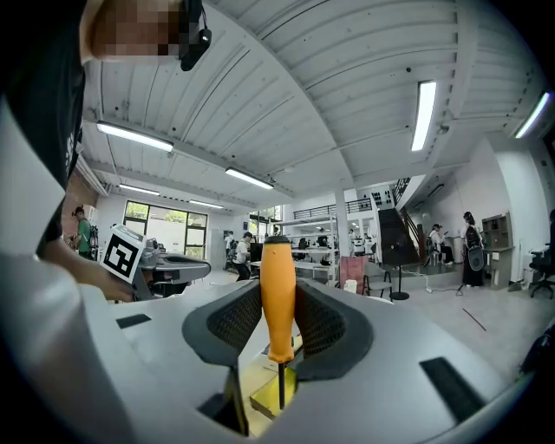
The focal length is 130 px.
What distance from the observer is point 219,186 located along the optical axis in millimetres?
3815

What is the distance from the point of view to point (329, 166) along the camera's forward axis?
9.144 ft

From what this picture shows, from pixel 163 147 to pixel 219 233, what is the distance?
16.186 feet

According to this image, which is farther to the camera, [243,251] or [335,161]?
[243,251]

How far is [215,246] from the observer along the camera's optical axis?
573.1cm

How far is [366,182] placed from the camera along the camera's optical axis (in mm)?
2980

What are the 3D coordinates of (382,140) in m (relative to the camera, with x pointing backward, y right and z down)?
(-1.749, 1.841, -1.385)

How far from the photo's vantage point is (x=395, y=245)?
2112 mm

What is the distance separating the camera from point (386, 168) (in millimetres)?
2603

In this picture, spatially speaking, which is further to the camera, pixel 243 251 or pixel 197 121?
pixel 243 251

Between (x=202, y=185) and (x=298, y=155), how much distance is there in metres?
3.015

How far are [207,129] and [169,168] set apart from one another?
1.820 m

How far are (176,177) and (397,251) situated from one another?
566.2 cm

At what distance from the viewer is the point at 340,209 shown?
10.887 feet

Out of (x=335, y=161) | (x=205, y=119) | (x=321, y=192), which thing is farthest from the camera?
(x=321, y=192)

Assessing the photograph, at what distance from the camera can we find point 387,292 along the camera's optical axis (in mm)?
2287

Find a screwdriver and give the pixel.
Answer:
(278, 298)

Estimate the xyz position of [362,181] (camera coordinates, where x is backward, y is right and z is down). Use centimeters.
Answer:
(-304.9, 219.8, -97.1)
